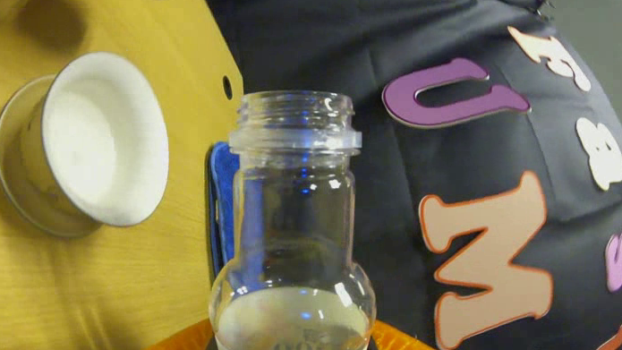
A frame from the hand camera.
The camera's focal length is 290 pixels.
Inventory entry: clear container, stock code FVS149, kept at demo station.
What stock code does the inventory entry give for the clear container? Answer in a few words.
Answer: FVS149
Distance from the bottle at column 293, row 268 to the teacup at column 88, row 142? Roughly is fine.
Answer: Close to 5in.
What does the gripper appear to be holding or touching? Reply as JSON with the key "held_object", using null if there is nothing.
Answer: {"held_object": "clear bottle"}
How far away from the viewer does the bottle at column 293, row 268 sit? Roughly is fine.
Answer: Close to 3in.
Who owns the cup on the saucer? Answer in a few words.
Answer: Can't tell from the photo.
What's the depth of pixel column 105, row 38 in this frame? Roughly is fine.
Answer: It's about 7in away.
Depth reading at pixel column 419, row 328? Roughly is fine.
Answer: Roughly 18in.
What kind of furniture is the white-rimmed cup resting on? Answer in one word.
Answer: Table
